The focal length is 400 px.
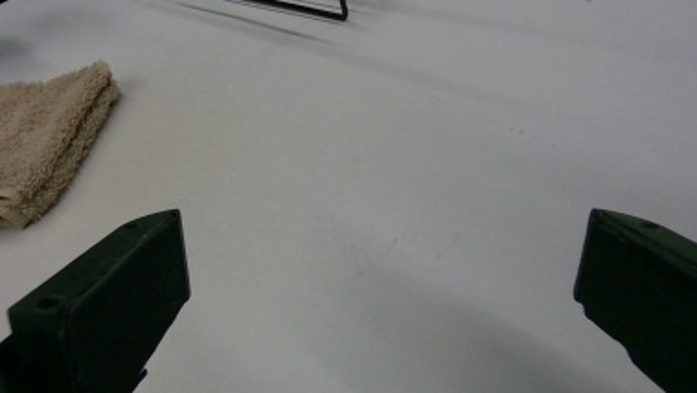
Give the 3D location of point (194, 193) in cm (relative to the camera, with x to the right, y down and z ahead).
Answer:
(-8.0, -0.1, 20.5)

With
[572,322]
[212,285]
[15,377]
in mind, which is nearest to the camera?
[15,377]

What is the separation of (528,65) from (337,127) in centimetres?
10.7

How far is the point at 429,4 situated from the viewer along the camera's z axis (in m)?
0.274

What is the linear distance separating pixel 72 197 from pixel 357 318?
0.183 metres

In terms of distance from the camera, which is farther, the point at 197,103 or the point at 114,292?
the point at 197,103

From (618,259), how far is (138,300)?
0.091m

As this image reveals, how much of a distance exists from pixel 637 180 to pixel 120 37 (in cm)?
39.4

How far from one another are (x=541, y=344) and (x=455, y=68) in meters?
0.152

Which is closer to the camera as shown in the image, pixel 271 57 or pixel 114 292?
pixel 114 292

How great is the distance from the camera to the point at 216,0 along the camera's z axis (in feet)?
1.166

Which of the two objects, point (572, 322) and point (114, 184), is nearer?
point (572, 322)

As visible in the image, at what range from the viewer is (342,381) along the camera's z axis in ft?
0.438

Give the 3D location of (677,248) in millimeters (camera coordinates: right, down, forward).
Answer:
(58, 9, 71)

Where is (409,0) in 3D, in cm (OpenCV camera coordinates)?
(4.3, -13.9, 28.3)

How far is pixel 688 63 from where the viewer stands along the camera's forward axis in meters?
0.191

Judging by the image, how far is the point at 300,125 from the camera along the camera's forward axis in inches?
8.68

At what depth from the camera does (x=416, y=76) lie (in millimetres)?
227

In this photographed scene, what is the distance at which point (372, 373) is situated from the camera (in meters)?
0.133

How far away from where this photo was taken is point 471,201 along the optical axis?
0.168 meters

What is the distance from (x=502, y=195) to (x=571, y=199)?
25 mm

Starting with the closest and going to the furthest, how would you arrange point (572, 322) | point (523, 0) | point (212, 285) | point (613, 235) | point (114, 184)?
point (613, 235), point (572, 322), point (212, 285), point (114, 184), point (523, 0)

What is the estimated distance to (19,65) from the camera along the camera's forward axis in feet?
1.182
